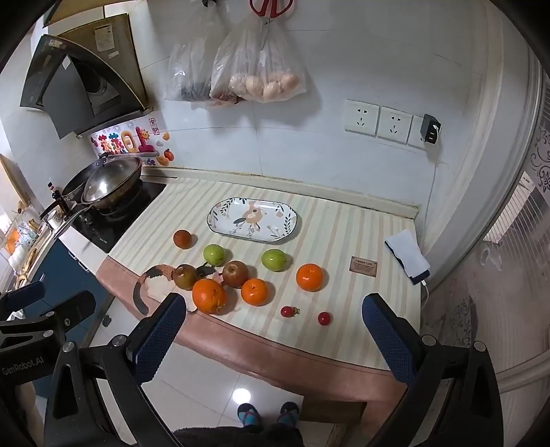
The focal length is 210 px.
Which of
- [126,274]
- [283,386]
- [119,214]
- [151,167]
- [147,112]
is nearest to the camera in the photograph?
[283,386]

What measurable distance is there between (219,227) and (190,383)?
0.972m

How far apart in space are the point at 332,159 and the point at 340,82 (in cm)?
23.8

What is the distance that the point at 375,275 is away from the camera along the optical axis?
1.592 ft

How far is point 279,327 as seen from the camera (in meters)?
0.419

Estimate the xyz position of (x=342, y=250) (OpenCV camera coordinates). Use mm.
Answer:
(182, 71, 549)

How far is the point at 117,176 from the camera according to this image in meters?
0.648

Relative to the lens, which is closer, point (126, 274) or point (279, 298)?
point (279, 298)

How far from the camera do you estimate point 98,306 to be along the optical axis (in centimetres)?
109.6

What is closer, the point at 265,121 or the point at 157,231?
the point at 265,121

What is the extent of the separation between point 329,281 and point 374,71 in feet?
1.728

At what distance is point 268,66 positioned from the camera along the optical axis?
388mm

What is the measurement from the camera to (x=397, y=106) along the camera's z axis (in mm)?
407

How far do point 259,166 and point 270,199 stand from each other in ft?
0.400

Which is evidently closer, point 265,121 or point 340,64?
point 340,64

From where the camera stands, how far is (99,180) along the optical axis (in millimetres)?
612

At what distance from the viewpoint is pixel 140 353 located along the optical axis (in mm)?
63

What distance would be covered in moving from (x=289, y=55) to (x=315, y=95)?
0.133 m

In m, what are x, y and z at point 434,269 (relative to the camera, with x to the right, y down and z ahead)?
(0.517, 0.142, 0.535)

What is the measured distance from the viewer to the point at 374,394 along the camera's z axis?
0.943 feet

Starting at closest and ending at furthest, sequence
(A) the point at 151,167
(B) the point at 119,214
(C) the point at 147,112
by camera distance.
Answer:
(C) the point at 147,112 < (B) the point at 119,214 < (A) the point at 151,167

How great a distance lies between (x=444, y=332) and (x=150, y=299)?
97.1cm

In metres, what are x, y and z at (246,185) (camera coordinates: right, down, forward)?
(-0.104, -0.141, 0.779)
